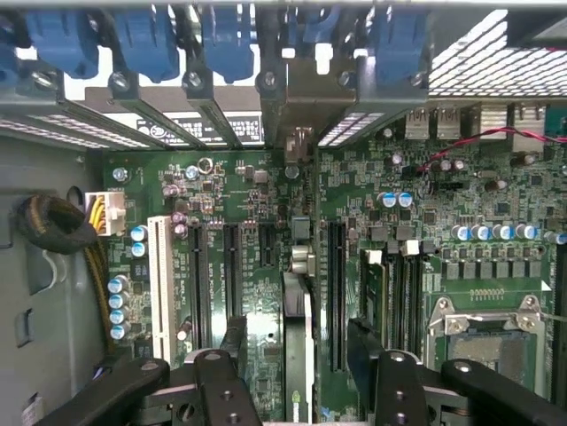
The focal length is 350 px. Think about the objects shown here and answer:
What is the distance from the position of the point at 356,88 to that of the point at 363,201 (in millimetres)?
118

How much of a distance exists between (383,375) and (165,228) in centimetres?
14.2

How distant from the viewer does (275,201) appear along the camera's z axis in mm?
207

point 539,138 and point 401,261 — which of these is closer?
point 539,138

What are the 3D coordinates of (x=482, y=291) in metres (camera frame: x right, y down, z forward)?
(0.124, 0.046, 0.214)

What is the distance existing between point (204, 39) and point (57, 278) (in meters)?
0.141

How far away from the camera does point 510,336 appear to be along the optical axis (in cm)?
21.4

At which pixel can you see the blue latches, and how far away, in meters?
(142,44), 0.081 meters

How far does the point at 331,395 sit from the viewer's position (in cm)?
21.5

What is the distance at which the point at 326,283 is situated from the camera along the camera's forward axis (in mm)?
209

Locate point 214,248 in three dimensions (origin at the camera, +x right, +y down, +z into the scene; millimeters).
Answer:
(-40, 18, 207)

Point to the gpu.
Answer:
(298, 355)

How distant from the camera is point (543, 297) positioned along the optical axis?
21.6 cm

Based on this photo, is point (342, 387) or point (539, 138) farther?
point (342, 387)

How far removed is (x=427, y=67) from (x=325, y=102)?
3.0cm

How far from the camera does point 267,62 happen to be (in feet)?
0.310

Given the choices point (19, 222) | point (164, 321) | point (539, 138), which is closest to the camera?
point (19, 222)

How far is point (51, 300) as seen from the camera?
0.166 metres

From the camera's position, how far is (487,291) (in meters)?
0.214

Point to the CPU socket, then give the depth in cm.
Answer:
(483, 324), 21.4 cm
